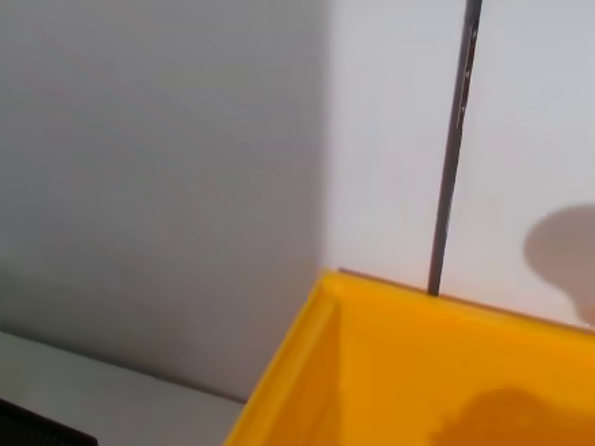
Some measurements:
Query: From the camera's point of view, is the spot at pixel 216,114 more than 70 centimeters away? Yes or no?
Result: no
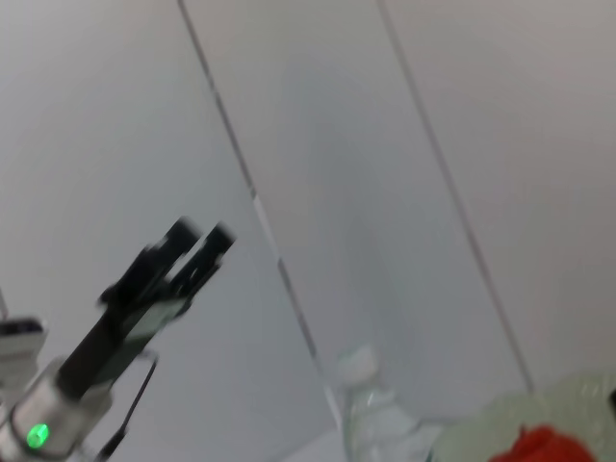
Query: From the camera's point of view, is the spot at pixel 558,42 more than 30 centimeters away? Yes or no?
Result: yes
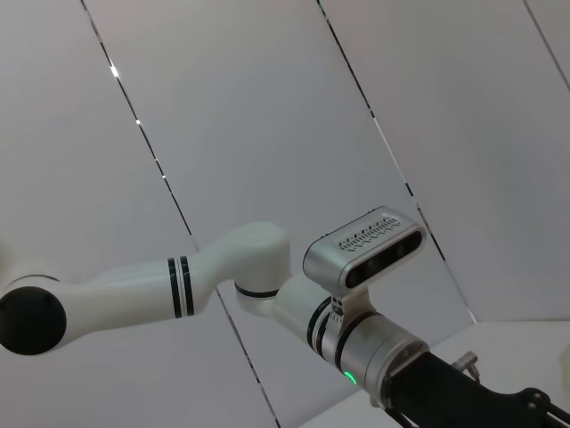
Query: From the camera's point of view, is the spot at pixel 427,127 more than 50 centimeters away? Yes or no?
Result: yes
